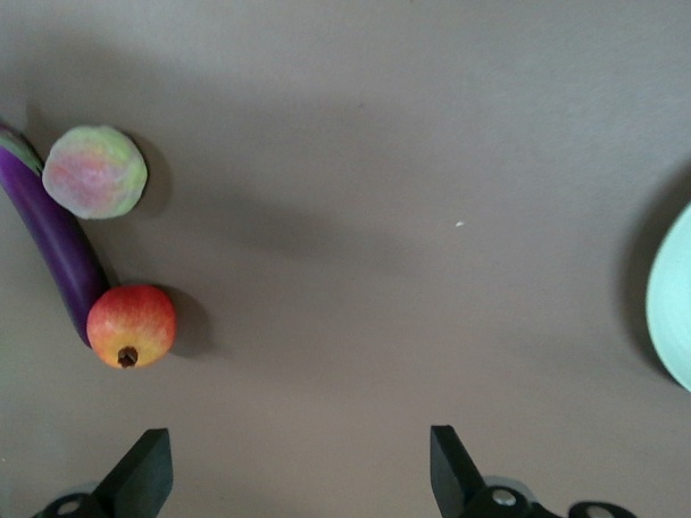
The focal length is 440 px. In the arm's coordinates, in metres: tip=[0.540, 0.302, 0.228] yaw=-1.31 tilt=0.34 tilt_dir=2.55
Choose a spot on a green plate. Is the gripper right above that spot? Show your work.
Green plate: at (669, 283)
Where the gripper would land: (383, 258)
Offset right in the picture ≈ 0.207 m
Offset up in the picture ≈ -0.001 m
Picture right, in the arm's axes = (cos(yaw), sin(yaw)) = (cos(-1.31), sin(-1.31)) = (0.258, -0.966)
Picture up, in the arm's axes = (-sin(yaw), cos(yaw)) = (0.966, 0.258)
Move = offset right · picture right + offset up · picture up = 0.207 · (0.258, -0.966) + (-0.001) · (0.966, 0.258) = (0.052, -0.200) m
Target = tip + move = (0.540, 0.302) + (0.052, -0.200) = (0.592, 0.102) m
Length of the move = √(0.052² + (-0.200)²) = 0.207 m
Lined up (within 0.02 m)? 0.207 ≥ 0.02, so no
